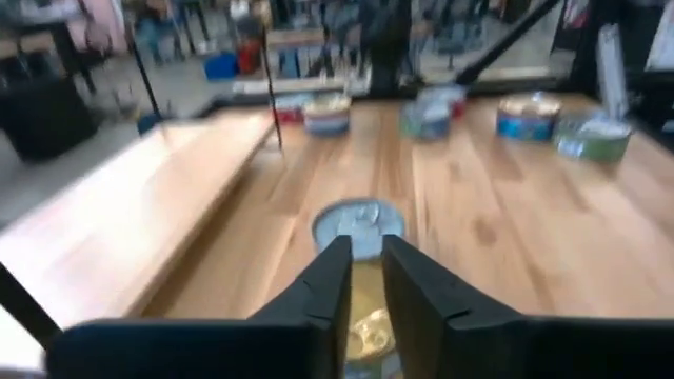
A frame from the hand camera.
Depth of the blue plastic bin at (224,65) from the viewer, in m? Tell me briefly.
4.782 meters, roughly.

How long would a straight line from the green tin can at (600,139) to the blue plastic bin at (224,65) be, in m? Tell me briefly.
Close to 5.078 meters.

